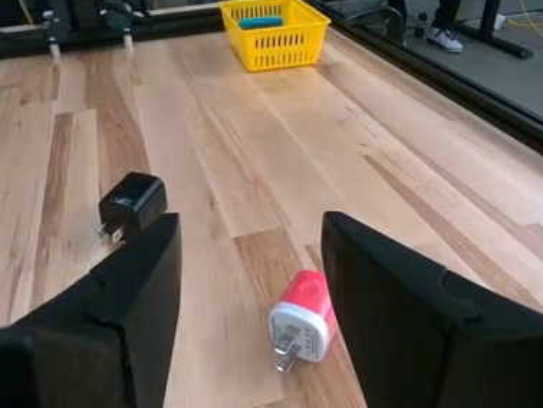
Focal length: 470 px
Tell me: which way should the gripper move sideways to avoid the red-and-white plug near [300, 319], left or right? left
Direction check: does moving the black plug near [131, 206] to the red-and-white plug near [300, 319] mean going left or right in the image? right
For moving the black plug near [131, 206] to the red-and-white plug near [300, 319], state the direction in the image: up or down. down
